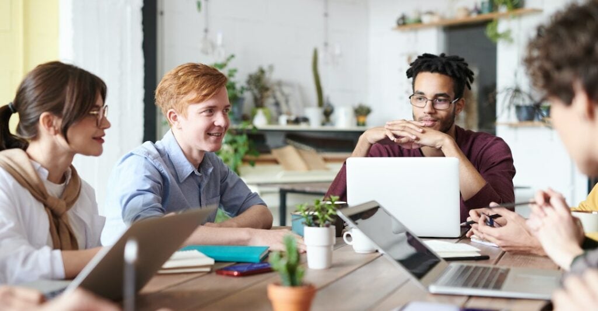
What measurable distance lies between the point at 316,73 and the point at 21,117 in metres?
4.14

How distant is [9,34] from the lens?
3.74 meters

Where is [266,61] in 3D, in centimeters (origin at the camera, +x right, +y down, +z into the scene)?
(-27, -78, 534)

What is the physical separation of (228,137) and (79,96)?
3.17m

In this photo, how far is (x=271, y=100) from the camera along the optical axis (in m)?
5.41

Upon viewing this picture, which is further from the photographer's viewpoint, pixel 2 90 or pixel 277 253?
pixel 2 90

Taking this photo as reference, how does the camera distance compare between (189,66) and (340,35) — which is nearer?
(189,66)

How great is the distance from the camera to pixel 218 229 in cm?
184

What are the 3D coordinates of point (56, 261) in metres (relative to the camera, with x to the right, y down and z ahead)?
(-0.53, 0.23, 1.40)

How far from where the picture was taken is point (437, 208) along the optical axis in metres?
2.02

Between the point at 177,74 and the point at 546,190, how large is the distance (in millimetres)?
1249

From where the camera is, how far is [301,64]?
5.61 m

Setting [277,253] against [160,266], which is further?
[160,266]

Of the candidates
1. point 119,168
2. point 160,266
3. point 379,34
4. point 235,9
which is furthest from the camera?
point 379,34

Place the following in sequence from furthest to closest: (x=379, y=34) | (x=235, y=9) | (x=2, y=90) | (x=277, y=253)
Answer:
1. (x=379, y=34)
2. (x=235, y=9)
3. (x=2, y=90)
4. (x=277, y=253)

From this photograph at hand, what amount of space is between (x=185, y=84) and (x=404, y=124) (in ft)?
2.77

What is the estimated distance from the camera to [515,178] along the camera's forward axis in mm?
5340

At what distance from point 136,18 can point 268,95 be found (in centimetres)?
133

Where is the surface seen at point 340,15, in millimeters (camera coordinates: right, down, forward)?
(383, -1284, 5887)

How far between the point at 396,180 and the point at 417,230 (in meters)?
0.18

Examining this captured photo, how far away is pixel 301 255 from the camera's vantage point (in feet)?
5.85

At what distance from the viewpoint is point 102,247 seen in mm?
1650

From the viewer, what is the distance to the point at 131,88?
430 centimetres
